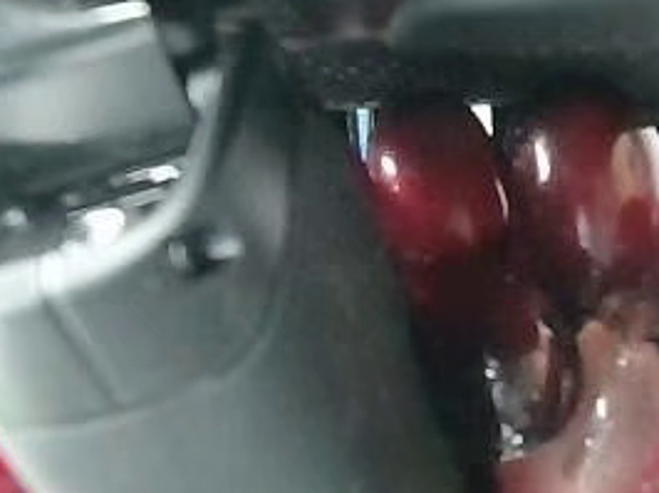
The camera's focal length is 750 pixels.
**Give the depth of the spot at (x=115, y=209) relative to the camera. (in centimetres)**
5.8 cm

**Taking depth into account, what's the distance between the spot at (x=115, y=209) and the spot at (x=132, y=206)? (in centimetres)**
0.2 cm

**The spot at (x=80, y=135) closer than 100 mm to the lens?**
yes

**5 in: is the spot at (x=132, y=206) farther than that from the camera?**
no

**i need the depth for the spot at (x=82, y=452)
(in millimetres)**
57 mm

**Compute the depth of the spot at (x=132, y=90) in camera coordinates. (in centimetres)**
5.4 cm

